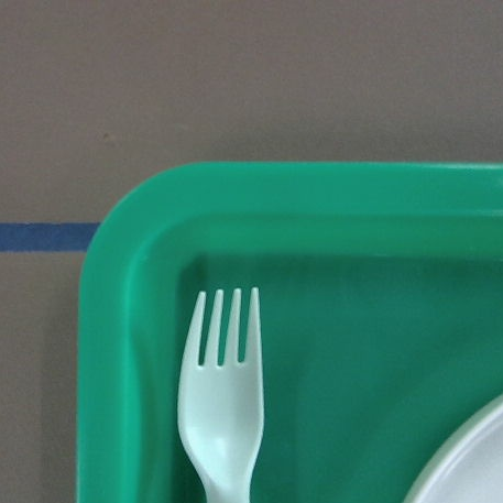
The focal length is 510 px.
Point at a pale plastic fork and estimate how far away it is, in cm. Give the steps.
Position in the image: (220, 396)
Opposite edges: (177, 407), (263, 407)
Span in pixels = 263 - 177 = 86 px
True span ≈ 2.5 cm
Distance from the camera = focal length × true span / span in pixels = 510 × 2.5 / 86 = 14.8 cm
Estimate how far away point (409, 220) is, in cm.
13.8
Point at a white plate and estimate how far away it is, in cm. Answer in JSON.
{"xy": [482, 481], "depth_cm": 15.9}
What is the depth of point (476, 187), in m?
0.13
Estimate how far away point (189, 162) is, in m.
0.17
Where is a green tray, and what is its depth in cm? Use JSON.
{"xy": [396, 274], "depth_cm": 16.7}
